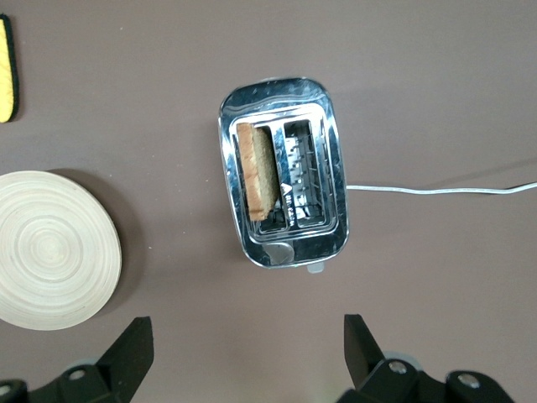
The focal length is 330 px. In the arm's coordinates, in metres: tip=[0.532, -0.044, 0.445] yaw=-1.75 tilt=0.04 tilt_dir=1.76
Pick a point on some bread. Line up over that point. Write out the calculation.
Bread: at (258, 161)
Where the gripper would land: (268, 219)
Gap right in the picture ~ -0.011 m
Gap up in the picture ~ 0.078 m
Picture right, in the arm's axes = (cos(yaw), sin(yaw)) = (cos(-1.75), sin(-1.75)) = (-0.178, -0.984)
Picture up, in the arm's axes = (-sin(yaw), cos(yaw)) = (0.984, -0.178)
Move = gap right * picture right + gap up * picture up = -0.011 * (-0.178, -0.984) + 0.078 * (0.984, -0.178) = (0.079, -0.003) m
Target = tip + move = (0.532, -0.044) + (0.079, -0.003) = (0.611, -0.047) m
Length of the move = sqrt(0.079**2 + (-0.003)**2) = 0.079 m
Lined up before the move (within 0.02 m)? 0.079 >= 0.02, so no
